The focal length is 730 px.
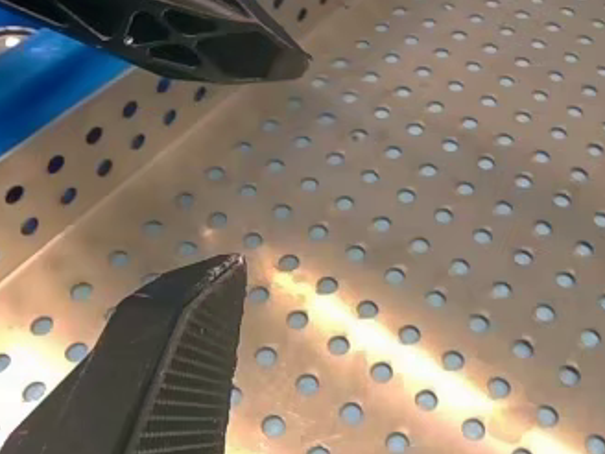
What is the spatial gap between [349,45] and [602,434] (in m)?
0.19

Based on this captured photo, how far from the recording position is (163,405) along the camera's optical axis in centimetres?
7.2

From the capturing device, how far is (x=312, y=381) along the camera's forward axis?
8.66 inches

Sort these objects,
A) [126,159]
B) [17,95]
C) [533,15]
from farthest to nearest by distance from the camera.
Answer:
[533,15] → [126,159] → [17,95]

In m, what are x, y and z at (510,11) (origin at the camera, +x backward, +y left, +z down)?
(-0.331, -0.098, -0.102)

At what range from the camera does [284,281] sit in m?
0.24

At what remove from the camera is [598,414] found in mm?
211

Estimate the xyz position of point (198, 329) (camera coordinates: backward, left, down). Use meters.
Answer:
(-0.084, 0.012, 0.011)

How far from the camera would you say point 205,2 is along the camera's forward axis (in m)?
0.16

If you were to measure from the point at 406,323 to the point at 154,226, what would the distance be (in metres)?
0.09

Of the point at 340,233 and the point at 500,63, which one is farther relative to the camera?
the point at 500,63

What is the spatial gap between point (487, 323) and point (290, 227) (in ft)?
0.24

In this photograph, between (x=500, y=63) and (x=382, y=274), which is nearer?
(x=382, y=274)

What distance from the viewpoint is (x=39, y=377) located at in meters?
0.22

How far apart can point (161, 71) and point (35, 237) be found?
0.305ft

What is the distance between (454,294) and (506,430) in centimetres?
4.7

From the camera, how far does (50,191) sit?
239mm

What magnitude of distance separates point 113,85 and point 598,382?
0.18m

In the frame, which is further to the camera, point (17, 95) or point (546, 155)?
point (546, 155)

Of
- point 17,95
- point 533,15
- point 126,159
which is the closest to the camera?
point 17,95

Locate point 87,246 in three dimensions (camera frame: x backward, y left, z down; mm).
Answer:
(-250, 71, 6)

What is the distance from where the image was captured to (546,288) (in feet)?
0.78

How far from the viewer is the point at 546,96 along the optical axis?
0.969ft
